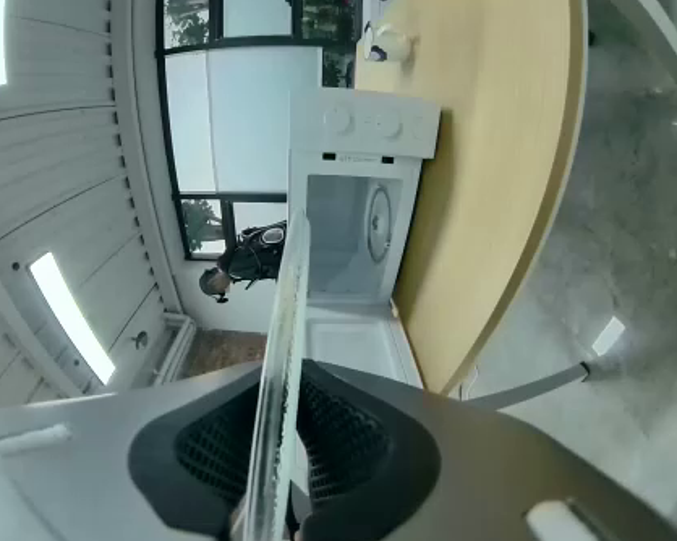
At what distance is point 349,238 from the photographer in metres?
0.727

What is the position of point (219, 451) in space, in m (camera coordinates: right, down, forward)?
(-0.038, 0.064, 0.069)

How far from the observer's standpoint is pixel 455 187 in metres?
0.336

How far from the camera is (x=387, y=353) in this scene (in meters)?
0.479

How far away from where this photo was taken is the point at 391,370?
45.1cm

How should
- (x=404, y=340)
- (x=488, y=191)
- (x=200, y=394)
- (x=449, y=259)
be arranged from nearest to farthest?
(x=200, y=394), (x=488, y=191), (x=449, y=259), (x=404, y=340)

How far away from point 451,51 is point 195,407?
49.1 cm

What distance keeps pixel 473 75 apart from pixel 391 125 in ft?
0.449

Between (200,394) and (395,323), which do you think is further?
(395,323)

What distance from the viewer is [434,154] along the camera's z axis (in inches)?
15.04

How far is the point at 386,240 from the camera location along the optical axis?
1.758 ft

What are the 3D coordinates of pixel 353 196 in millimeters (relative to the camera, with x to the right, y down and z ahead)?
(46, -202, 660)

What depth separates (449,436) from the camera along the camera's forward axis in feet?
0.203

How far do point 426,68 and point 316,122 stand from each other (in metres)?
0.252

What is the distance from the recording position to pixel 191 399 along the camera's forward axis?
0.066 metres

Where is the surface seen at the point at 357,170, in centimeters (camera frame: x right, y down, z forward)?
(3.4, -16.5, 39.1)

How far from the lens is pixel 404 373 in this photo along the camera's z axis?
432mm

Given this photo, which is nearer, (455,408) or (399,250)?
(455,408)

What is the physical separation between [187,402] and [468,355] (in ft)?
1.126

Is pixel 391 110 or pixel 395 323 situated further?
pixel 395 323

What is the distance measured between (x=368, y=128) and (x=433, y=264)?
0.241m

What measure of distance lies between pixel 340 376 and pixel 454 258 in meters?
0.311

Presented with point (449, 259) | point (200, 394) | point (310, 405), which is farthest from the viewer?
point (449, 259)
